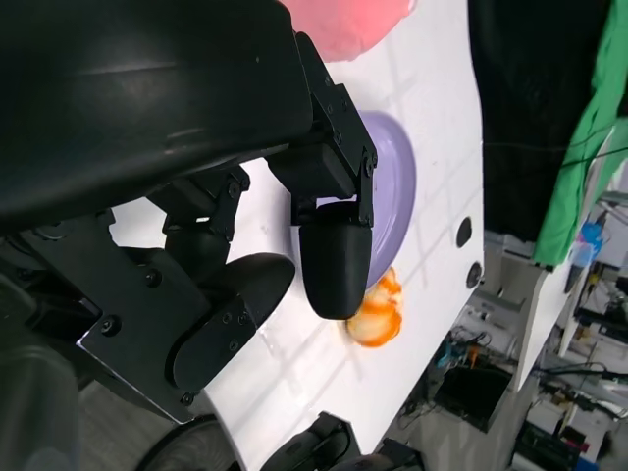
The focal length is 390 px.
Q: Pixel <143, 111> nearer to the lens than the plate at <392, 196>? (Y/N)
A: Y
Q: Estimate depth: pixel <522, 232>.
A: 101.8cm from the camera.
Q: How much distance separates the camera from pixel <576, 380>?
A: Roughly 229.4cm from the viewpoint.
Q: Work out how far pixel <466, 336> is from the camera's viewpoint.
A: Its depth is about 270.3cm.
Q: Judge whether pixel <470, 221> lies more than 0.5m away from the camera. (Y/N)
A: Y
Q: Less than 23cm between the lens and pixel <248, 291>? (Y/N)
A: Y
